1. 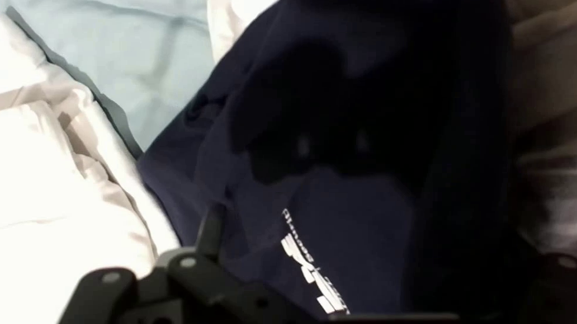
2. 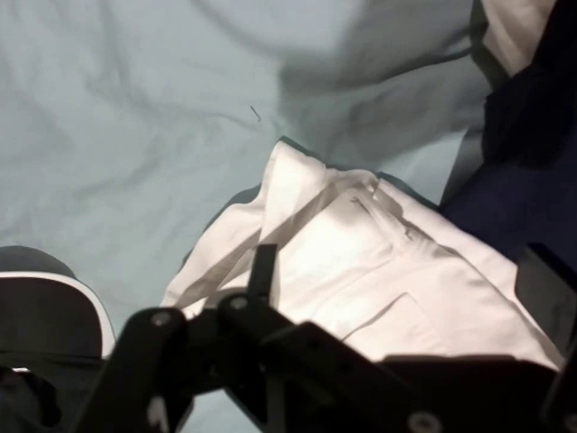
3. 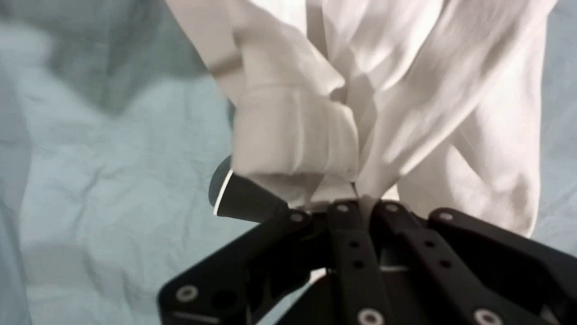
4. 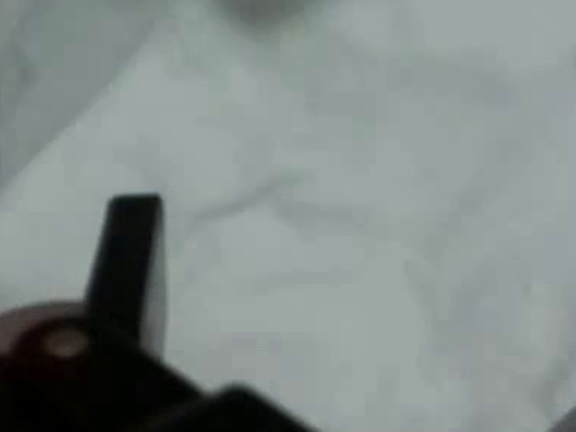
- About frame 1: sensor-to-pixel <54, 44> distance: 29.5 centimeters
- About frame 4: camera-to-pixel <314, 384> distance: 44.6 centimeters
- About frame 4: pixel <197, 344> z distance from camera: 45.5 centimeters
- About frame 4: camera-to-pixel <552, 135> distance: 36.2 centimeters
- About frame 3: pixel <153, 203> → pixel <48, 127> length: 14.4 centimeters
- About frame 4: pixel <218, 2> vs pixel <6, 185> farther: pixel <6, 185>
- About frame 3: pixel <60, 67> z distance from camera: 32.3 centimeters
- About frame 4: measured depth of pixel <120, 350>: 11.7 centimeters
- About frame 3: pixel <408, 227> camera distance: 11.6 centimeters
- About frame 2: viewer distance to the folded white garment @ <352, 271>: 31.6 centimeters
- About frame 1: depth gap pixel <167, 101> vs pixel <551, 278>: 18.8 centimeters
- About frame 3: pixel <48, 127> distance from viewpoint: 35.7 centimeters
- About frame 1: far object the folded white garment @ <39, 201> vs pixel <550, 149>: the folded white garment @ <39, 201>
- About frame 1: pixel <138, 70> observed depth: 29.2 centimeters
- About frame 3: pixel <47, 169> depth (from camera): 38.5 centimeters
